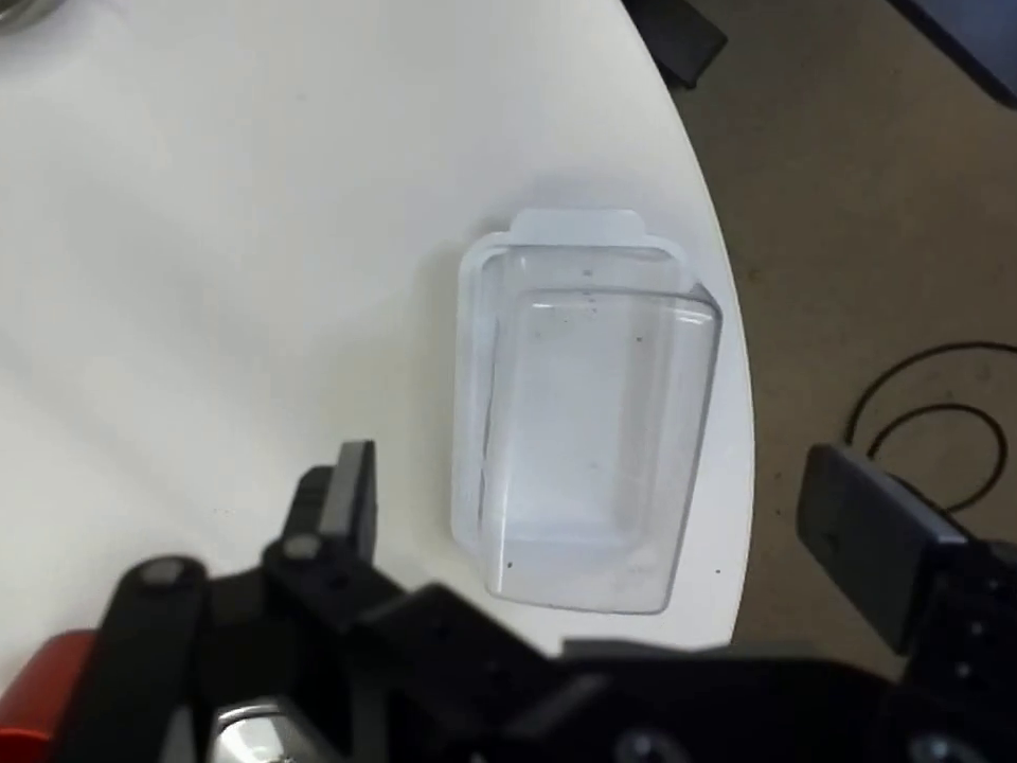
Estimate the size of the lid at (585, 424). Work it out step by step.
Physical size ≈ 19.6 cm
Edges: (579, 608), (593, 211)
Size in the image = √((593 − 579)² + (608 − 211)²) = 397 px
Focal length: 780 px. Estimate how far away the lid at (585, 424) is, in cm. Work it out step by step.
Distance from the camera = focal length × physical size ÷ size in the image = 780 × 19.6 ÷ 397 = 38.5 cm
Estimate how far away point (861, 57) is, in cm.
100.2
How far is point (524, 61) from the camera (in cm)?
33.5
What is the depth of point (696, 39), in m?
0.962
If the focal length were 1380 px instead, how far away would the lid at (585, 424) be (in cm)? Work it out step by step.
Distance from the camera = focal length × physical size ÷ size in the image = 1380 × 19.6 ÷ 397 = 68.1 cm
